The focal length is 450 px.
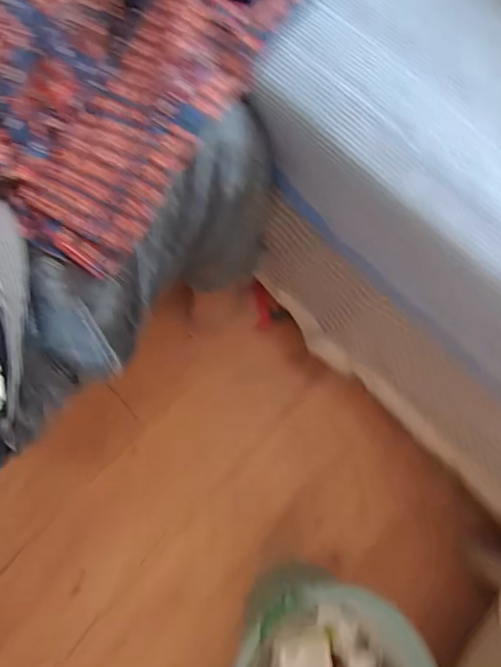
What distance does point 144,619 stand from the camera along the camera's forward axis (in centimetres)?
82.1

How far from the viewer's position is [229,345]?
841mm

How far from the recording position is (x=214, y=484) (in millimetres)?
869

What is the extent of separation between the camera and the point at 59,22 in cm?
42.3

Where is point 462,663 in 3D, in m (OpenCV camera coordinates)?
(0.290, 0.442, 0.748)

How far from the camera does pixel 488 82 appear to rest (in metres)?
0.494

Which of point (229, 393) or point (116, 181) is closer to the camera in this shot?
point (116, 181)

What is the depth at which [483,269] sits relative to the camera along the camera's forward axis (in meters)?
0.486

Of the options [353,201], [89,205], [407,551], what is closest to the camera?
[89,205]

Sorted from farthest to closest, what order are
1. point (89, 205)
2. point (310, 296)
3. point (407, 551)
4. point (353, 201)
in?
point (407, 551), point (310, 296), point (353, 201), point (89, 205)

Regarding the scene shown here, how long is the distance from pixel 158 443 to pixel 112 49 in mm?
652

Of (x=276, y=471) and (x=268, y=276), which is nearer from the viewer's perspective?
(x=268, y=276)

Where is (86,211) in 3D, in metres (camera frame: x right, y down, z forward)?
(-0.155, -0.116, 0.405)

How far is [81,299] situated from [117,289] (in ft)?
0.119

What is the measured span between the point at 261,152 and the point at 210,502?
2.061ft

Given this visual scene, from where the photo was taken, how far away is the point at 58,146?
0.424 m

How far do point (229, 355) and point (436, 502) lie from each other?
41.4cm

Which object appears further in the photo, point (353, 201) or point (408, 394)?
point (408, 394)

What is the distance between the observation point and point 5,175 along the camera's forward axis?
39.8 cm

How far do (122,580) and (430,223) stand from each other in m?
0.747

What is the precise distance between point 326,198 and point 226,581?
65.9cm

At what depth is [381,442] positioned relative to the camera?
849mm

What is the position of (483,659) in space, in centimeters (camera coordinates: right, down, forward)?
(29.7, 40.7, 69.9)
